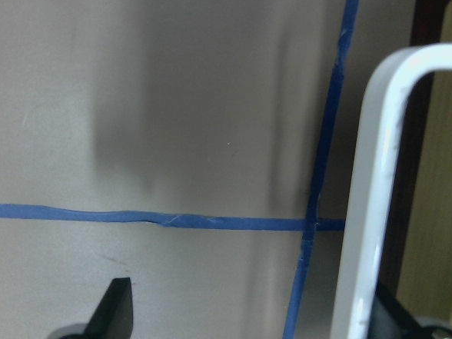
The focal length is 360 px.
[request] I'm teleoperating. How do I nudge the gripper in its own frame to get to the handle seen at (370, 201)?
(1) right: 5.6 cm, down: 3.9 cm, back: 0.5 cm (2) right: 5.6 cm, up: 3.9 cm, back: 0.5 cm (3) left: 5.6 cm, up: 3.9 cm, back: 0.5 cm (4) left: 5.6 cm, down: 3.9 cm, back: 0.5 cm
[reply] 2
